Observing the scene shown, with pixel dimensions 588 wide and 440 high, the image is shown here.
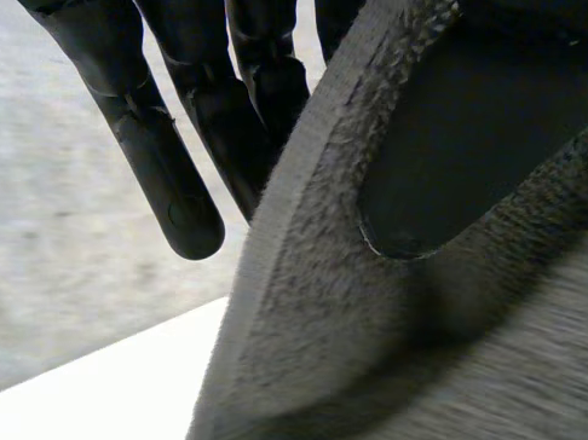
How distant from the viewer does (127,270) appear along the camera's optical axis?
24.35 inches

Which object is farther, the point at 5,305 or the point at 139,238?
the point at 139,238

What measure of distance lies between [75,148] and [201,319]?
0.26m

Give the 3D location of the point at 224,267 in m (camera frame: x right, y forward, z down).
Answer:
(-0.102, 0.710, 0.071)

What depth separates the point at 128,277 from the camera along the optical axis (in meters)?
0.62

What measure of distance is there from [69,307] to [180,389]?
0.23m

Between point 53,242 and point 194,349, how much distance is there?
0.693 ft

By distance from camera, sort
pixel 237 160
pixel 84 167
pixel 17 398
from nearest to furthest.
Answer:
pixel 237 160 < pixel 17 398 < pixel 84 167

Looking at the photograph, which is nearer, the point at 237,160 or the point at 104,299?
the point at 237,160

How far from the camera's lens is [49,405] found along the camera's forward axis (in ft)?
1.48

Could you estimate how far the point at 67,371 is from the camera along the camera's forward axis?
1.753 feet

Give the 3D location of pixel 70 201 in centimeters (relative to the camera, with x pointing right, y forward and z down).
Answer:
(-26.3, 58.4, -2.2)

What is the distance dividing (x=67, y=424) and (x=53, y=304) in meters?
0.20

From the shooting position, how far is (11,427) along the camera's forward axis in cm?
42.2

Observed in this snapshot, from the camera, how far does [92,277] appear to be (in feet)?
1.94

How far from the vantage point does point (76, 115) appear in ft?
1.96

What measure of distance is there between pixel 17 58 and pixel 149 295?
0.31 meters

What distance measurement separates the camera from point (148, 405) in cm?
40.1

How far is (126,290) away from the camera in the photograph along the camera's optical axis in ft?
2.02

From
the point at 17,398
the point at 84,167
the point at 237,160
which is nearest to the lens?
the point at 237,160

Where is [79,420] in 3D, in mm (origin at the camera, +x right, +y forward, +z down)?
(-180, 405, 169)

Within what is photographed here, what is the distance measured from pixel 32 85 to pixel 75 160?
9.2 cm

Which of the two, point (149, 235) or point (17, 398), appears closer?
point (17, 398)
